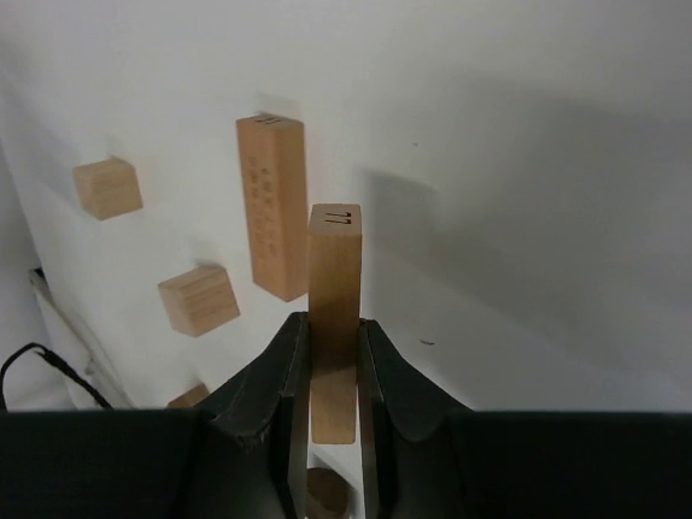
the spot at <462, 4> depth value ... 0.120 m.
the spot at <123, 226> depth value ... 0.357 m.
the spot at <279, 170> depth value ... 0.179 m.
